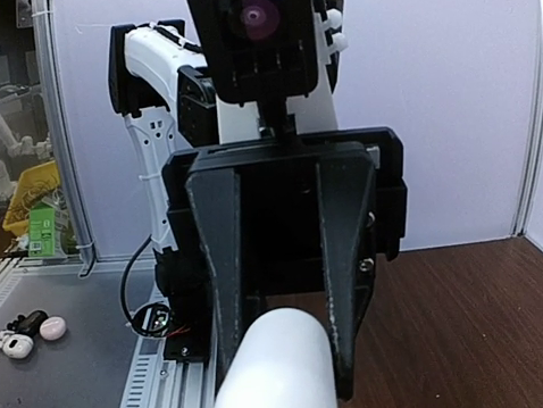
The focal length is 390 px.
### Range to the spot at pixel [445, 294] in cm? Return JSON.
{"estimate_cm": 62.1}

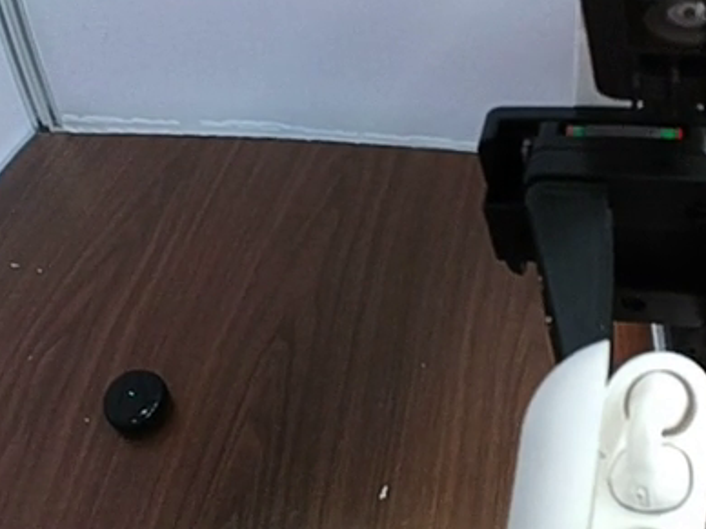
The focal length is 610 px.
### Range to the spot at pixel [170, 171] in cm? Return JSON.
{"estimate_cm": 61.8}

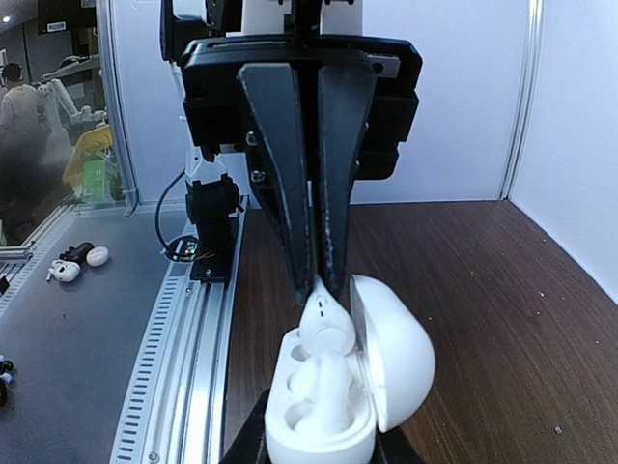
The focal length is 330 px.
### Range to the spot at pixel [537, 200] in cm? Return JSON.
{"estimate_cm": 71.7}

